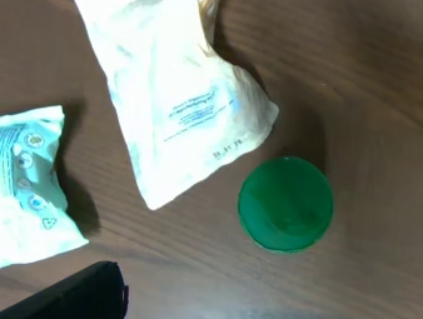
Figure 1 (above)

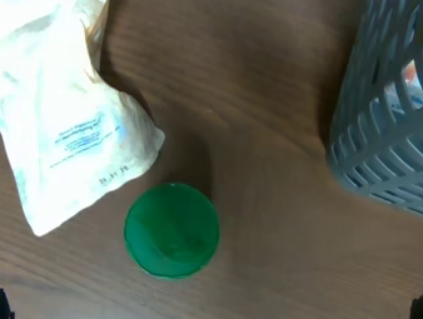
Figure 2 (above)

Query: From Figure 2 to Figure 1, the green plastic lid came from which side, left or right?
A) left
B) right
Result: A)
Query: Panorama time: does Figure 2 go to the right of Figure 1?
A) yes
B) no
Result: A)
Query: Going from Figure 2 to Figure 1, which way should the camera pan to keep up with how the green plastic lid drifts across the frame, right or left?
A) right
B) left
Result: A)
